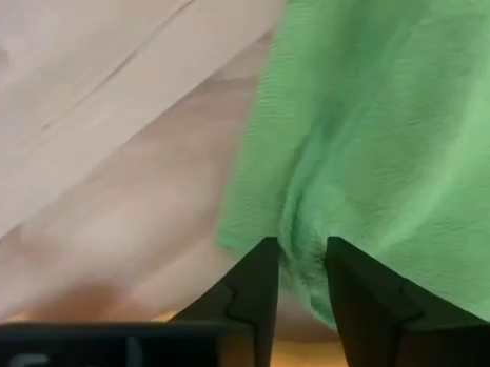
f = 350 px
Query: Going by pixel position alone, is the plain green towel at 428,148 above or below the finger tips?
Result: Above.
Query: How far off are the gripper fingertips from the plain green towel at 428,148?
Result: 6.4 cm.
